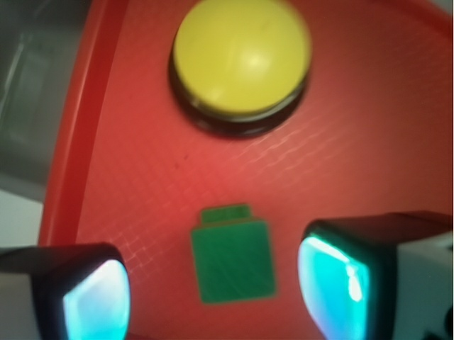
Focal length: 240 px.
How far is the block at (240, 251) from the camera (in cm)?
8.6
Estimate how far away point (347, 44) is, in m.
0.146
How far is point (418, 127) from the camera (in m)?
0.141
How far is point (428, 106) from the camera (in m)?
0.142
